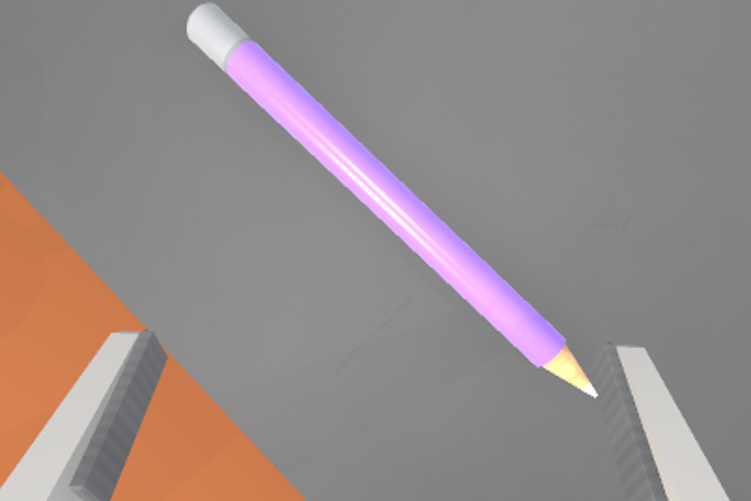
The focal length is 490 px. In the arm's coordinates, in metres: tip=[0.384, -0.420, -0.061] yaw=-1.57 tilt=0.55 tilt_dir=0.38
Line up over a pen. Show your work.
Pen: at (382, 191)
Going straight down, the gripper lands at: (408, 305)
Gap right in the picture ≈ -0.004 m
Gap up in the picture ≈ 0.029 m
Picture right, in the arm's axes = (cos(yaw), sin(yaw)) = (cos(-1.57), sin(-1.57)) = (0.001, -1.000)
Picture up, in the arm's axes = (-sin(yaw), cos(yaw)) = (1.000, 0.001)
Move = gap right × picture right + gap up × picture up = -0.004 × (0.001, -1.000) + 0.029 × (1.000, 0.001) = (0.029, 0.004) m
New position = tip + move = (0.384, -0.420) + (0.029, 0.004) = (0.413, -0.416) m
Length of the move = √(0.029² + 0.004²) = 0.029 m
Already lined up (within 0.02 m)? 0.029 ≥ 0.02, so no
